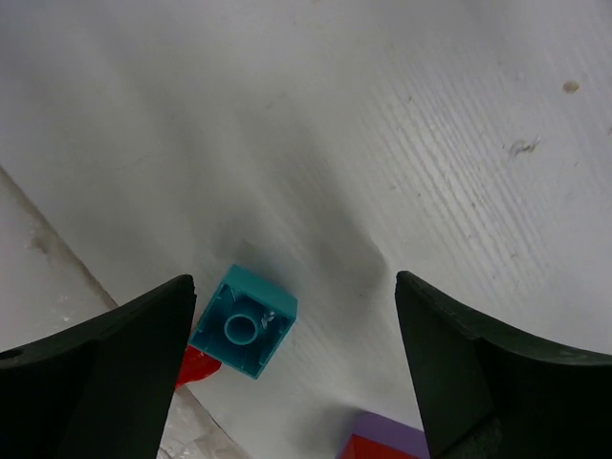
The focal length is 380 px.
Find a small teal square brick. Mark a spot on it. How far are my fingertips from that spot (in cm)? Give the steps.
Where the fingertips would meet: pixel (294, 281), depth: about 14.9 cm
Small teal square brick: pixel (250, 315), depth: about 14.7 cm
Ahead = object depth - fingertip depth = 14.7 - 14.9 = -0.2 cm
Right of the fingertips: about -1.7 cm
Down from the fingertips: about 1.3 cm
Distance = sqrt(ahead^2 + right^2 + down^2) = sqrt((-0.2)^2 + (-1.7)^2 + 1.3^2) = 2.1 cm
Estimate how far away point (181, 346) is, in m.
0.133
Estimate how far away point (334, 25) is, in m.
0.140
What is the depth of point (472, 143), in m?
0.150
